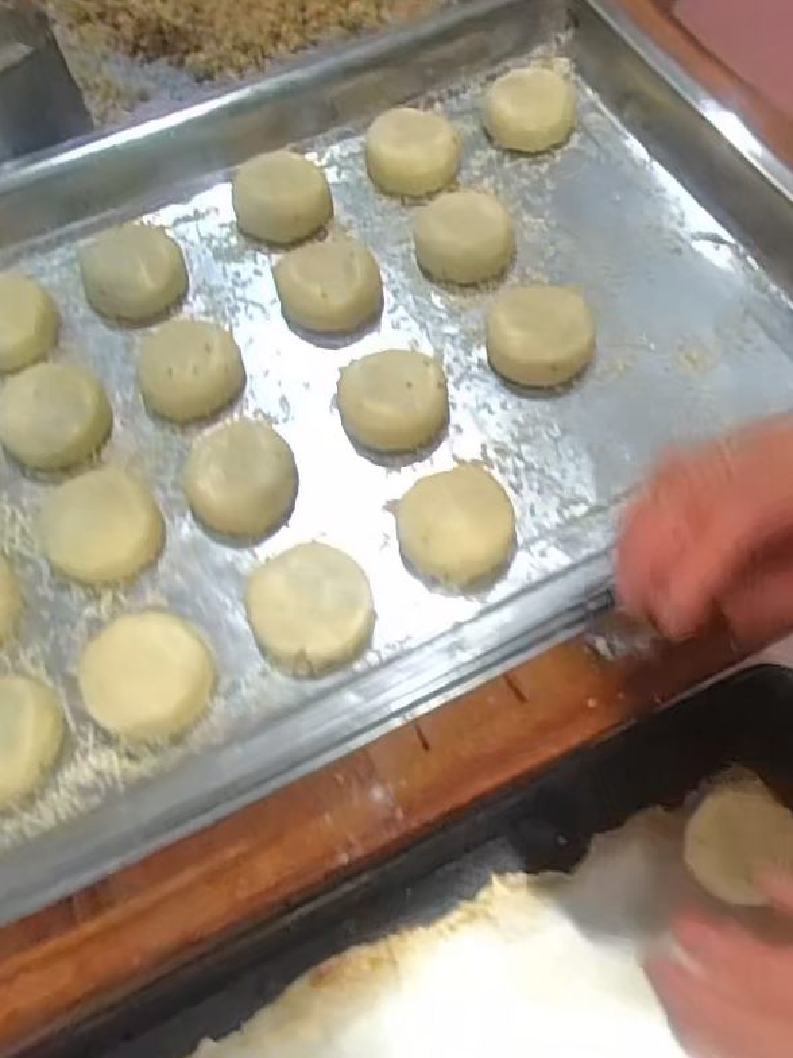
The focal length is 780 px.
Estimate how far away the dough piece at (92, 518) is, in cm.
41.0
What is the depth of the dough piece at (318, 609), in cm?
38.1
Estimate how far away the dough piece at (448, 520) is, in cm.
39.3
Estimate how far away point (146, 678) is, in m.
0.361
